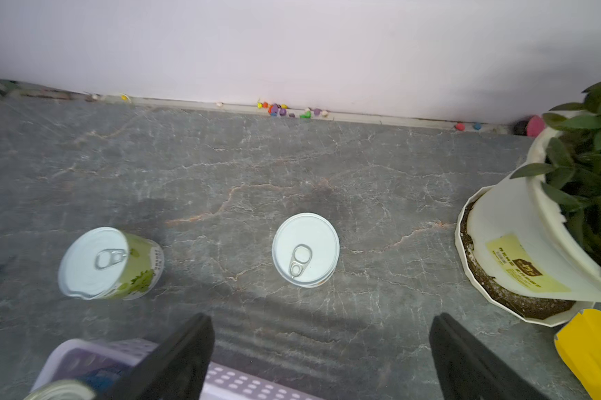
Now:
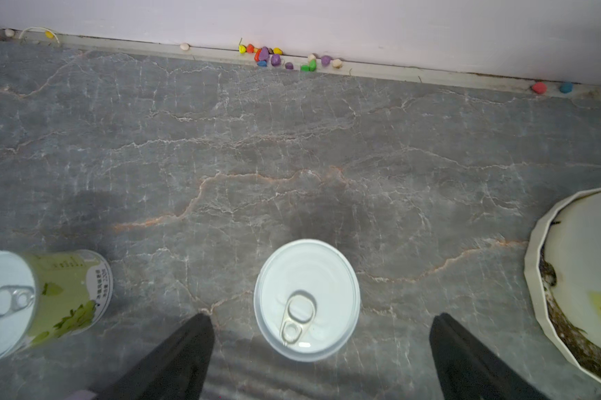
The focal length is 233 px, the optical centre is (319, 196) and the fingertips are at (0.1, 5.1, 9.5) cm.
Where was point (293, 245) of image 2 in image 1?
[297, 217]
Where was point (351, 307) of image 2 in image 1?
[334, 252]
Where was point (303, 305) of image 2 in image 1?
[304, 252]
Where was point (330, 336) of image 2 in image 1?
[320, 271]
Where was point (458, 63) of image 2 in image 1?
[405, 112]
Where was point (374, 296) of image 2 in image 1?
[353, 263]
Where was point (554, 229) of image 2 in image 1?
[471, 212]
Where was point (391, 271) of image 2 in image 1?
[364, 246]
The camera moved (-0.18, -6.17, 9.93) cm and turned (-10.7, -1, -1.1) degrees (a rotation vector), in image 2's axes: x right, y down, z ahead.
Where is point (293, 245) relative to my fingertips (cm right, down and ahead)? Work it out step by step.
In image 1: (297, 217)
Lens distortion: small
Corrected for the turn = (297, 217) rotated by (10.7, 1, 1.1) degrees = (301, 173)
Disparity in y = 173 - 245 = -72 px
Pixels from centre = 173 - 196 = -23 px
Depth = (focal length × move down - pixels from centre × move ahead) / disparity = (233 × (-6.17) - (-23) × 9.93) / (-72) = (-1437.61 - (-228.39)) / (-72) = -1209.22 / (-72) = 16.8 cm
Right of the camera ≈ -1.8 cm
Down from the camera ≈ 3.3 cm
Offset = (right, down, depth) - fingertips = (-1.8, 3.3, 16.8) - (0.1, 5.1, 9.5) = (-1.9, -1.8, 7.3) cm
If I closed now, would that point be between the fingertips? no
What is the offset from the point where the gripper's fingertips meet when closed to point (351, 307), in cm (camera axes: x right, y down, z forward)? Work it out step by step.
In image 1: (334, 252)
Lens distortion: small
Corrected for the turn = (334, 252) rotated by (10.7, 1, 1.1) degrees = (337, 208)
Disparity in y = 208 - 307 = -99 px
Pixels from centre = 208 - 196 = 12 px
Depth = (focal length × move down - pixels from centre × move ahead) / disparity = (233 × (-6.17) - 12 × 9.93) / (-99) = (-1437.61 - 119.16) / (-99) = -1556.77 / (-99) = 15.7 cm
Right of the camera ≈ 2.2 cm
Down from the camera ≈ 7.0 cm
Offset = (right, down, depth) - fingertips = (2.2, 7.0, 15.7) - (0.1, 5.1, 9.5) = (2.1, 1.9, 6.2) cm
If I closed now, would that point be between the fingertips? no
